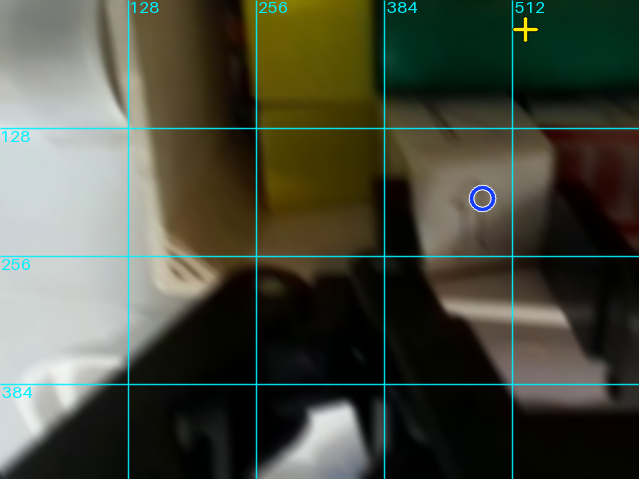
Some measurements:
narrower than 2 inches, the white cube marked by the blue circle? Yes.
